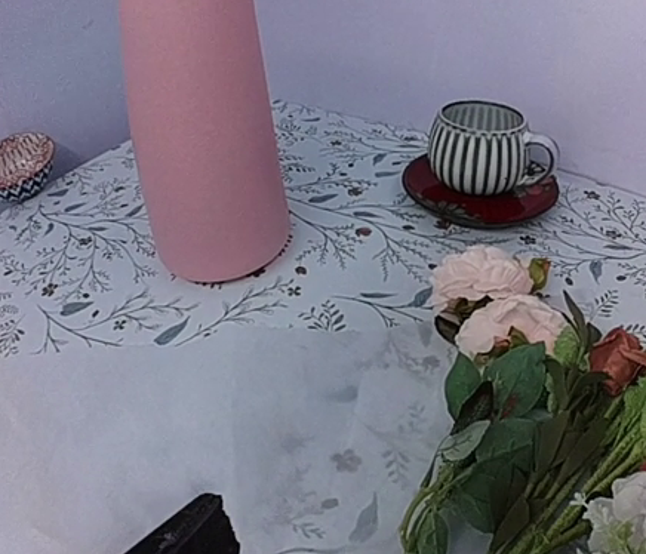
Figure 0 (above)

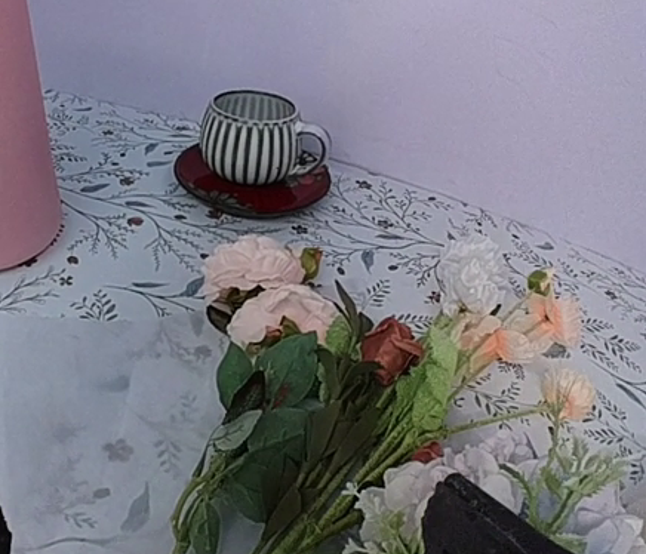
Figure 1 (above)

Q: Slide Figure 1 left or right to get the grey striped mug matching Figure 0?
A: Right
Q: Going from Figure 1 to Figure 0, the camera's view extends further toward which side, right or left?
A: Left
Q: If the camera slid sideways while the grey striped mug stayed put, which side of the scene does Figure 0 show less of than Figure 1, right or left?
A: Right
